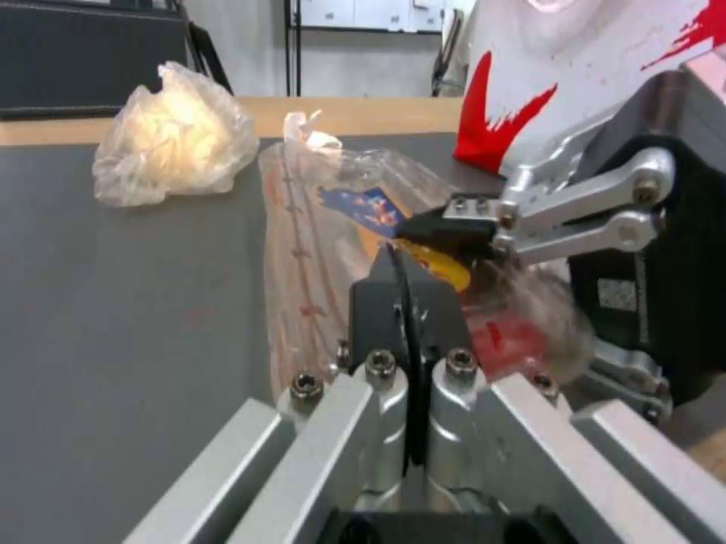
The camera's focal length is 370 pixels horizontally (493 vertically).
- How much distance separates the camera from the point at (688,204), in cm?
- 11.6 cm
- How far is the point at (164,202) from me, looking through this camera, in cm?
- 26.4 cm
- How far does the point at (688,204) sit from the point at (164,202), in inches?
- 11.4 in
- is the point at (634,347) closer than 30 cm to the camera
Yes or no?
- yes
